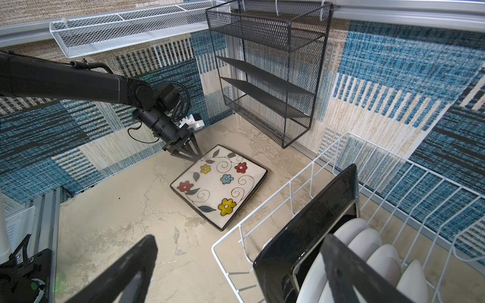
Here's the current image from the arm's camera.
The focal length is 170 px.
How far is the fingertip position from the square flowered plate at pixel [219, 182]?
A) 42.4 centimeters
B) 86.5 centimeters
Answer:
A
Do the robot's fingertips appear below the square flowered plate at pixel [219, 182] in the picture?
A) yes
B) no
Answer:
A
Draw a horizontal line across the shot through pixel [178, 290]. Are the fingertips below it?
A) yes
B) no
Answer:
B
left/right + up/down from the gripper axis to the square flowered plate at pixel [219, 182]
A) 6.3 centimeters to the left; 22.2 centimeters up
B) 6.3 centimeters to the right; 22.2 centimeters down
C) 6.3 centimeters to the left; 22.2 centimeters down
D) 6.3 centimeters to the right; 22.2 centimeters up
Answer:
C
